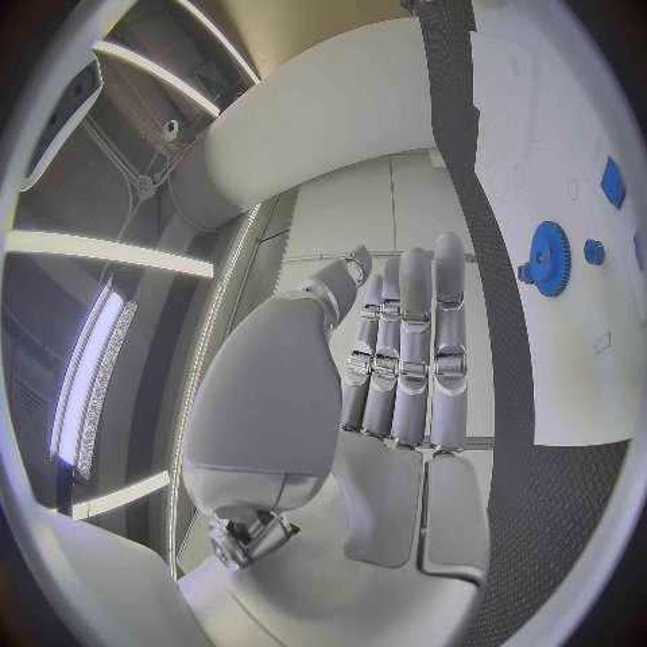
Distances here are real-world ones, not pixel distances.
The estimated distance from the spot at pixel (411,221) to the spot at pixel (202,167) is 1.85 m.
In the real scene, the spot at pixel (170,282) and the spot at pixel (465,178) are separated by 2.12 m, point to point.
The 3D distance between the spot at pixel (294,281) and the spot at pixel (303,166) comes to 0.80 m.
Comparing the spot at pixel (411,221) with the spot at pixel (170,282), the object at greater depth is the spot at pixel (170,282).
From the camera's viewpoint, the farther of the spot at pixel (303,166) and the spot at pixel (289,197) is the spot at pixel (289,197).
